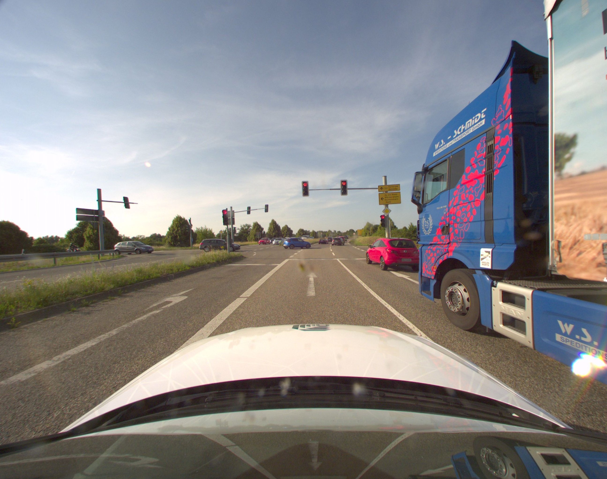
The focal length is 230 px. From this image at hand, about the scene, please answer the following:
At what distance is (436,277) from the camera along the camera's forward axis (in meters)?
4.54

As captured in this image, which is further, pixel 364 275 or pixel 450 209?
pixel 364 275

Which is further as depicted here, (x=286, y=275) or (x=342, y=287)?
(x=286, y=275)

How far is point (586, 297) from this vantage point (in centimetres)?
219

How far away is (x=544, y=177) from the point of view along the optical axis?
2.30m

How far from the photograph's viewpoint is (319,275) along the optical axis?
902cm

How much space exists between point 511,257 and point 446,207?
130 cm

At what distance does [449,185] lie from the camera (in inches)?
156

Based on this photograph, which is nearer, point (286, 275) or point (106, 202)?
point (286, 275)

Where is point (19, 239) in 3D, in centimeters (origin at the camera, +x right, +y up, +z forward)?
(-5700, -20, 4483)

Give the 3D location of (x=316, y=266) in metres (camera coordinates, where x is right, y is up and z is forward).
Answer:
(0.45, -1.47, 11.71)

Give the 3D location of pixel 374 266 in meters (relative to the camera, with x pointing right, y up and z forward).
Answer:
(3.36, -1.42, 11.48)

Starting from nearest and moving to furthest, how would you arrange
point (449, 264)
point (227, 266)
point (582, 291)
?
point (582, 291), point (449, 264), point (227, 266)

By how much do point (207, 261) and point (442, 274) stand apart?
37.5 feet

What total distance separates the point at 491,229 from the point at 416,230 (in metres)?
2.18

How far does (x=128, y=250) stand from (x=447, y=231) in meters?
32.8

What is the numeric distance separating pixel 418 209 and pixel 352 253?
51.8ft

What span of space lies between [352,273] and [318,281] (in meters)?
2.19

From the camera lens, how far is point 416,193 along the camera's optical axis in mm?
4802

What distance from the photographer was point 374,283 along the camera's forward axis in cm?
741

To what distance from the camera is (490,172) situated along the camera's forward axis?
305 cm

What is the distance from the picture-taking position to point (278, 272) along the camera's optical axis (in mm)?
10069

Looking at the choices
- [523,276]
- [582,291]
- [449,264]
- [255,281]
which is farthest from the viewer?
[255,281]
